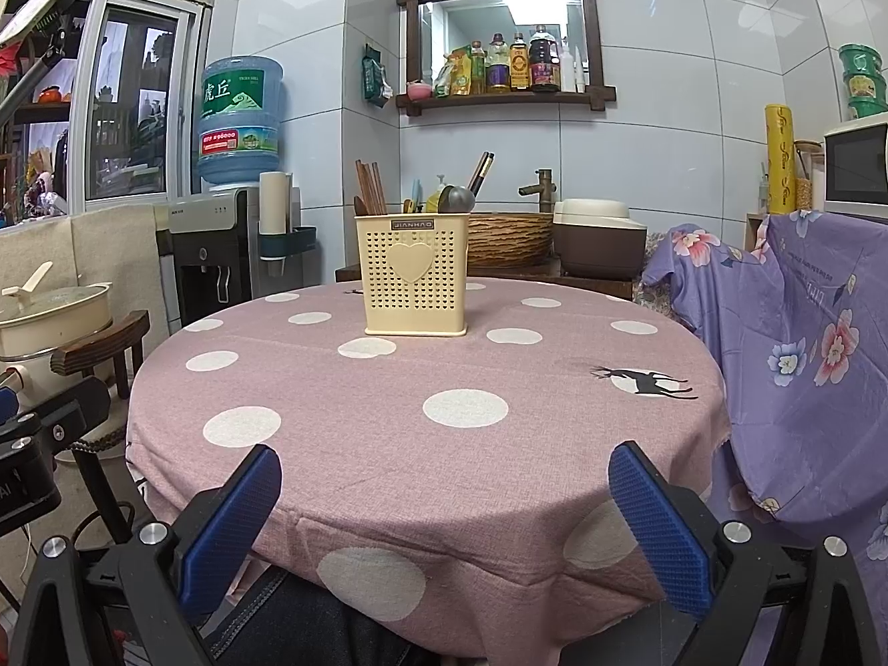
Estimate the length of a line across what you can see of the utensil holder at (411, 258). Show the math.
Physical size ≈ 13.2 cm
Opposite edges: (362, 275), (465, 275)
Size in the image = 465 − 362 = 103 px
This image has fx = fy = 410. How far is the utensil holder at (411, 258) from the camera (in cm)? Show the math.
Distance = focal length × physical size / size in the image = 410 × 13.2 / 103 = 52.5 cm
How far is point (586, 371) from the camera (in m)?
0.41
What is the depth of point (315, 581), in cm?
22.2
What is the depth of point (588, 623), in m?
0.28
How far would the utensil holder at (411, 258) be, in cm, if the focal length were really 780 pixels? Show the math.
Distance = focal length × physical size / size in the image = 780 × 13.2 / 103 = 100.0 cm
